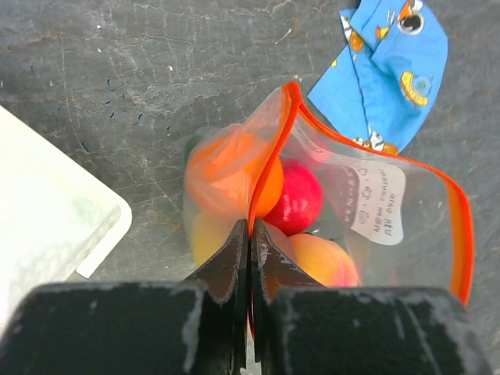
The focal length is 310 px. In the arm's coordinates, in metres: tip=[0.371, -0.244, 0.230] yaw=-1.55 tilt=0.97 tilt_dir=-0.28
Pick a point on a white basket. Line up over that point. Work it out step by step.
White basket: at (63, 220)
Where the gripper would land: (176, 210)
Gap right in the image ≈ -0.111 m
Gap up in the image ≈ -0.008 m
Image right, in the arm's axes = (cos(yaw), sin(yaw)) = (cos(-1.55), sin(-1.55)) = (0.021, -1.000)
Image up, in the arm's axes = (-sin(yaw), cos(yaw)) = (1.000, 0.021)
Move = gap right · image right + gap up · image up = -0.111 · (0.021, -1.000) + (-0.008) · (1.000, 0.021) = (-0.010, 0.111) m
Goal = tip + move = (0.371, -0.244) + (-0.010, 0.111) = (0.361, -0.133) m
Length of the move = √((-0.010)² + 0.111²) = 0.111 m
Lined up already (within 0.02 m)? 0.111 ≥ 0.02, so no
